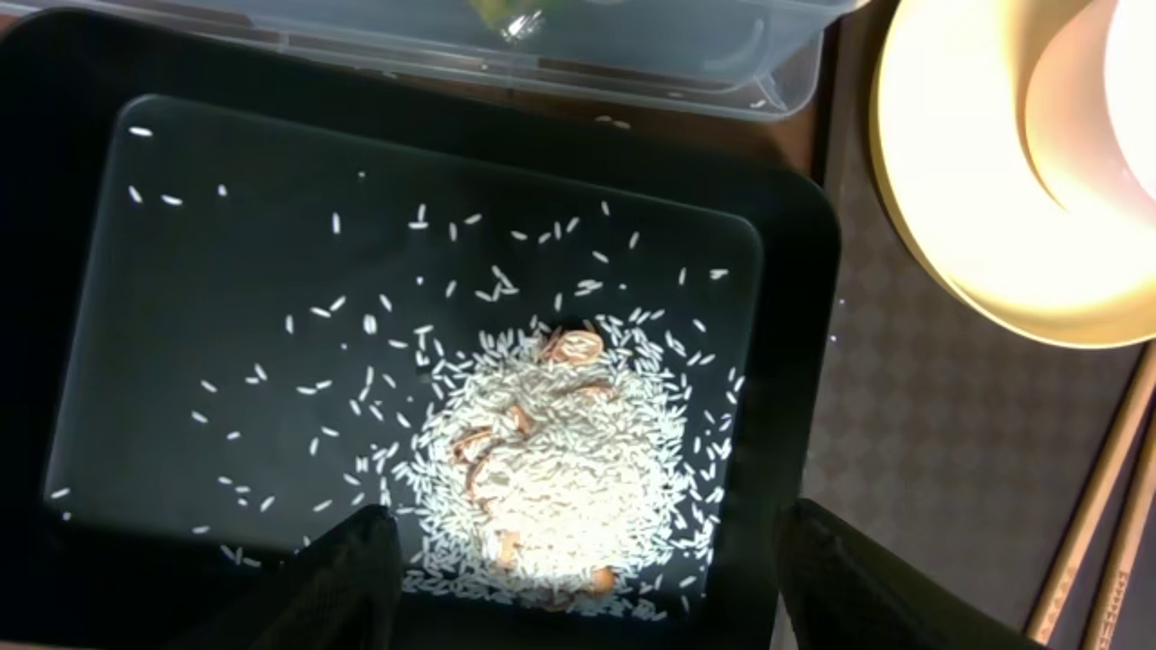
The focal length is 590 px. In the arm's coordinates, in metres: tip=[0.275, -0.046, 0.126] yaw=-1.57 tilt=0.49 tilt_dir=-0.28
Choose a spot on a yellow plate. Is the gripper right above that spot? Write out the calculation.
Yellow plate: at (1050, 269)
Where the gripper would land: (530, 421)
Error right in the picture ≈ 0.226 m
Error up in the picture ≈ 0.063 m
Picture right, in the arm's axes = (cos(yaw), sin(yaw)) = (cos(-1.57), sin(-1.57)) = (0.001, -1.000)
Picture up, in the arm's axes = (-sin(yaw), cos(yaw)) = (1.000, 0.001)
Move = error right × picture right + error up × picture up = 0.226 × (0.001, -1.000) + 0.063 × (1.000, 0.001) = (0.063, -0.226) m
Target = tip + move = (0.275, -0.046) + (0.063, -0.226) = (0.338, -0.272) m
Length of the move = √(0.063² + (-0.226)²) = 0.235 m
Lined up (within 0.02 m)? 0.235 ≥ 0.02, so no
